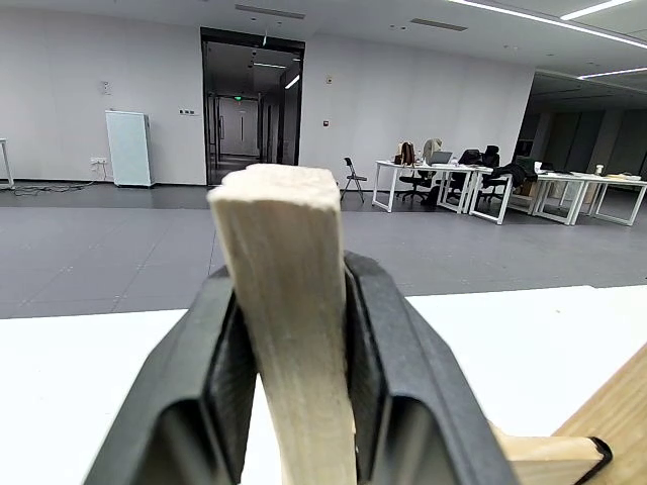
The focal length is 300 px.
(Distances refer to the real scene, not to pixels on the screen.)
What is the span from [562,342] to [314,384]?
0.478 meters

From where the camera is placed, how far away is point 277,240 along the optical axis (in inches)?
2.43

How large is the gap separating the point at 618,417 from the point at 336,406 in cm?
16.8

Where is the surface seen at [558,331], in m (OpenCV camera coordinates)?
(0.342, 0.111, 0.437)

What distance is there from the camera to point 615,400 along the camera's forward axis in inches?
6.20

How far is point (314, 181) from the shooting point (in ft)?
0.233

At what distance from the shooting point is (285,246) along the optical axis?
62 mm

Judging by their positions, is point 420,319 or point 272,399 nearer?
point 420,319

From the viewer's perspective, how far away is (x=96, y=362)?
0.316 metres

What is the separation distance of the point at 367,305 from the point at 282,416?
45 mm

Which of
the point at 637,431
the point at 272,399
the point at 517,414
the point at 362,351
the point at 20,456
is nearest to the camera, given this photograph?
the point at 362,351

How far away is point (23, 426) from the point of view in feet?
0.801

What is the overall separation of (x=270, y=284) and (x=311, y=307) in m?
0.011

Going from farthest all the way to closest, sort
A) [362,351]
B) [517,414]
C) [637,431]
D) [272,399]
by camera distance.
1. [517,414]
2. [637,431]
3. [272,399]
4. [362,351]

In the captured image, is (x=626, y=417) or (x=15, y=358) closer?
(x=626, y=417)

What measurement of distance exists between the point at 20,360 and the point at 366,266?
40.5 cm

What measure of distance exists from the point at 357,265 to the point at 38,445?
311mm

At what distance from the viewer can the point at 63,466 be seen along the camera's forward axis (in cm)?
22.1

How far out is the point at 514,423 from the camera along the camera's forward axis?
28.7 cm

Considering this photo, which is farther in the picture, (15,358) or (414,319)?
(15,358)

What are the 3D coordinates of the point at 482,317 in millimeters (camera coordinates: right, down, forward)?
(244, 95, 456)

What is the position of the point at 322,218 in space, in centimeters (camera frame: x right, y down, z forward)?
(0.1, -0.7, 6.0)

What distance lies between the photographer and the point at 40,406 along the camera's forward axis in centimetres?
26.3
